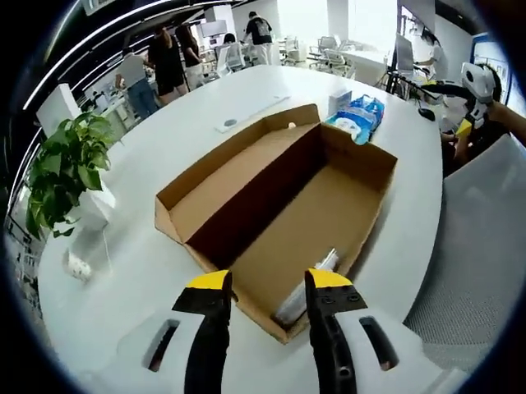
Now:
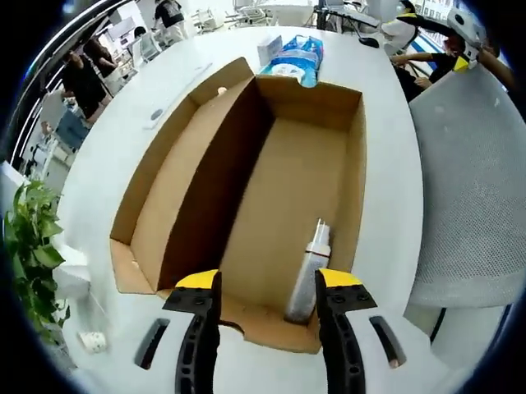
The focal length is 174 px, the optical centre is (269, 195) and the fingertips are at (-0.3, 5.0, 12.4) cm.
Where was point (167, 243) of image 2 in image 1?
[204, 222]
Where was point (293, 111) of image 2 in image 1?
[341, 161]
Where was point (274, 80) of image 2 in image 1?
[334, 131]
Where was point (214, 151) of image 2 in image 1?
[269, 173]
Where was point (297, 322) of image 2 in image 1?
[281, 324]
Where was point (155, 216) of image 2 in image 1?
[201, 200]
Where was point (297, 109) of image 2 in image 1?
[345, 160]
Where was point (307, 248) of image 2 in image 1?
[315, 266]
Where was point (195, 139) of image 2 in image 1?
[260, 155]
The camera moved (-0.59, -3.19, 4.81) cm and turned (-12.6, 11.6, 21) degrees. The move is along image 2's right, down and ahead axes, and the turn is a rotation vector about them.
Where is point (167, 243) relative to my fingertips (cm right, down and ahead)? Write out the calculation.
Match in image 1: (204, 222)
Lens distortion: too large to triangulate
Depth by eye ≈ 13.3 cm
Right of the camera ≈ -9.2 cm
Down from the camera ≈ 4.3 cm
From the fingertips = (right, down, depth) - fingertips = (-9.2, 4.3, 13.3) - (-0.3, 5.0, 12.4) = (-8.9, -0.7, 0.9) cm
If I closed now, would that point be between the fingertips? no
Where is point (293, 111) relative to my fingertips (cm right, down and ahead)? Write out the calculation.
Match in image 1: (341, 161)
Lens distortion: too large to triangulate
Depth by eye ≈ 24.9 cm
Right of the camera ≈ 3.8 cm
Down from the camera ≈ -13.3 cm
From the fingertips = (right, down, depth) - fingertips = (3.8, -13.3, 24.9) - (-0.3, 5.0, 12.4) = (4.1, -18.3, 12.5) cm
If I closed now, would that point be between the fingertips? no
